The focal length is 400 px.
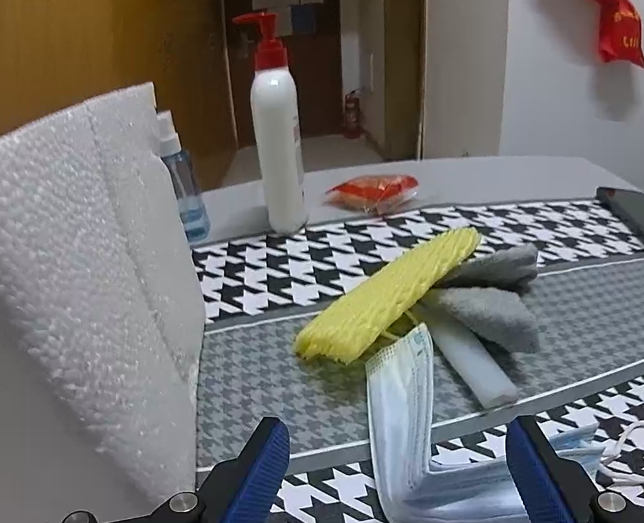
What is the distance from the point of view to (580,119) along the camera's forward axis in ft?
3.948

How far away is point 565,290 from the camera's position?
0.813ft

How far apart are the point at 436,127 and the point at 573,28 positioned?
2.905ft

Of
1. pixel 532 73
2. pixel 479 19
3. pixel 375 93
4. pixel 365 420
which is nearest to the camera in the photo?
pixel 365 420

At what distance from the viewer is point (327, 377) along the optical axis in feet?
0.690

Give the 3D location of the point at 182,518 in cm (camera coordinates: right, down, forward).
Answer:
(-3.2, 5.2, 6.8)

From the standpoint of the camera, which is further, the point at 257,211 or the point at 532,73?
the point at 532,73

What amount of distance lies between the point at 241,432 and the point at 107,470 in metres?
0.089

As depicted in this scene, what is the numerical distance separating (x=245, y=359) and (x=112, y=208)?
12.7 cm

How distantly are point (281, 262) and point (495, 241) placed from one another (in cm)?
17.8

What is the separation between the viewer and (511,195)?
0.396 meters

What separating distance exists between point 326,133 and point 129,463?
390.7cm

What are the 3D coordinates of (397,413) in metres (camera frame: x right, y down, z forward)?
(0.031, 0.064, 0.156)

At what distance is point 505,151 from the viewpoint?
4.163 ft

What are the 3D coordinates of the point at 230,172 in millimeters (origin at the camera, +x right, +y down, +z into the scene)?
(-741, -718, 3098)

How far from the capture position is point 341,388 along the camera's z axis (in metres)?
0.202

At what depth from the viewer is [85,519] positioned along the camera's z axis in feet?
0.216

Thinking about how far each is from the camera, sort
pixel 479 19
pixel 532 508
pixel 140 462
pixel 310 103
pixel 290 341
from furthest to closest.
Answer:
pixel 310 103
pixel 479 19
pixel 290 341
pixel 140 462
pixel 532 508

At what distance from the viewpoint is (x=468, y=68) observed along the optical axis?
139.0 cm

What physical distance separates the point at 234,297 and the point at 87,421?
0.194 m

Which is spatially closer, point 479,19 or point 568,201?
point 568,201

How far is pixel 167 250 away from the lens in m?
0.204

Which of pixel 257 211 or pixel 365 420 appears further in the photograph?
pixel 257 211
